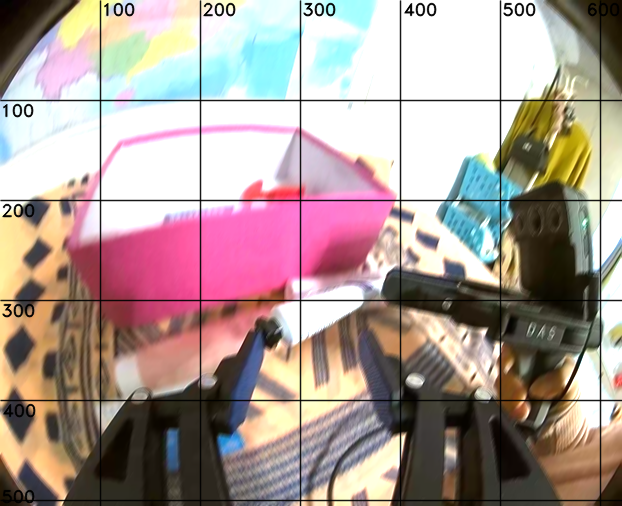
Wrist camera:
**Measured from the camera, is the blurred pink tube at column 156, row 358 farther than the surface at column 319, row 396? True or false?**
False

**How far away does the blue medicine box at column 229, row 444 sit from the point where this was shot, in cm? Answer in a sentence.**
The camera sees the blue medicine box at column 229, row 444 at a depth of 12.2 centimetres.

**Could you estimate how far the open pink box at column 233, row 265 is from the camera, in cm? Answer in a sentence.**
The range from the camera to the open pink box at column 233, row 265 is 18.6 centimetres.

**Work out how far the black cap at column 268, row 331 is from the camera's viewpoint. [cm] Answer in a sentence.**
From the lens, the black cap at column 268, row 331 is about 11.2 centimetres away.

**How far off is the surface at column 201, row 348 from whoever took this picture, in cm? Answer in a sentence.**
The surface at column 201, row 348 is at a depth of 16.4 centimetres.

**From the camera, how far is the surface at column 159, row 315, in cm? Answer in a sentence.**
From the viewpoint of this photo, the surface at column 159, row 315 is 18.4 centimetres away.

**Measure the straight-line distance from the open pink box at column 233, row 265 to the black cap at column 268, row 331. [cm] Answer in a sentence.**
In the real scene, the open pink box at column 233, row 265 and the black cap at column 268, row 331 are separated by 9.2 centimetres, point to point.

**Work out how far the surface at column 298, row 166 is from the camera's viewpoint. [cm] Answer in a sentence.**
Looking through the camera, the surface at column 298, row 166 is about 37.4 centimetres away.

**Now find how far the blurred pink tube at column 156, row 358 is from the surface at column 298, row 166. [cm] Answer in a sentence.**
From the surface at column 298, row 166 to the blurred pink tube at column 156, row 358 it is 34.9 centimetres.

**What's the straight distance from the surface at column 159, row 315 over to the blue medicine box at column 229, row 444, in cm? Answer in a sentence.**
The Euclidean distance from the surface at column 159, row 315 to the blue medicine box at column 229, row 444 measures 12.8 centimetres.

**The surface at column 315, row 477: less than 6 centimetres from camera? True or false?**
False

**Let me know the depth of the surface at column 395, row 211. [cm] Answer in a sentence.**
From the viewpoint of this photo, the surface at column 395, row 211 is 45.8 centimetres away.

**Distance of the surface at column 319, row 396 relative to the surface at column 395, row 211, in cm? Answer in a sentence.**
In the real scene, the surface at column 395, row 211 and the surface at column 319, row 396 are separated by 39.4 centimetres, point to point.

